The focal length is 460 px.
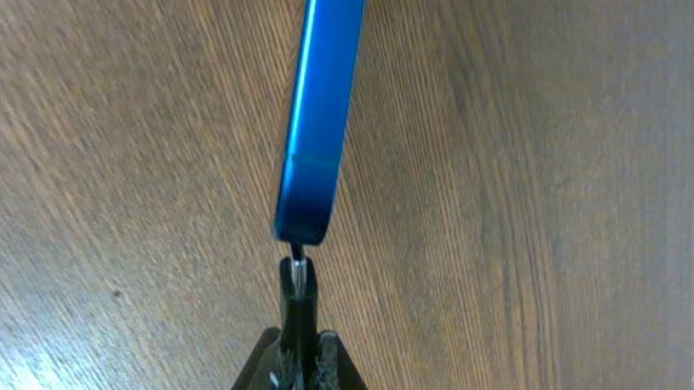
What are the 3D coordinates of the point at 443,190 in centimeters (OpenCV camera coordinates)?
(4.5, -0.2, 22.4)

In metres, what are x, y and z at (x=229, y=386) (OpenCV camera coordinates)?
(-0.051, 0.082, 0.198)

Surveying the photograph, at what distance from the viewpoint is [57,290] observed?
15.6 cm

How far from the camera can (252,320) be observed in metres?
0.195

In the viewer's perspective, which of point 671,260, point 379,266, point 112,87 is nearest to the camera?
point 112,87

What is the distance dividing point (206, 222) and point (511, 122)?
15.3 centimetres

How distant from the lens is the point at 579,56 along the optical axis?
24.2 centimetres

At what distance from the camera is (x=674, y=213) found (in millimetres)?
317

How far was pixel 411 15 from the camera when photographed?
19.3 cm

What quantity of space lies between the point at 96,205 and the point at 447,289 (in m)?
0.169

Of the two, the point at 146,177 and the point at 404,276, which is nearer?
the point at 146,177

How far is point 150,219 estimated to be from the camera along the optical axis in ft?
0.541

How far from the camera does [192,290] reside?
0.179 metres

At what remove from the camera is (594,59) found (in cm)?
24.8

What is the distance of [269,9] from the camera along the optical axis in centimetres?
16.5

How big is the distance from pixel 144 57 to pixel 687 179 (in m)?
0.332

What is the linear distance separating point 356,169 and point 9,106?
128 mm

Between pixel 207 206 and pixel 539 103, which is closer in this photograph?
pixel 207 206

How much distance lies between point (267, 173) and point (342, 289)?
66mm

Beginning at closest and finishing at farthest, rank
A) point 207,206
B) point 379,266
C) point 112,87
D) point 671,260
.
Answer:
point 112,87, point 207,206, point 379,266, point 671,260

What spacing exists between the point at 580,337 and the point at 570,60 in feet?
0.566

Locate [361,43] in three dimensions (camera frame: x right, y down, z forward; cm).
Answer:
(0.6, -6.1, 18.5)

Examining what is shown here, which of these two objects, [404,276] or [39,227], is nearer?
[39,227]
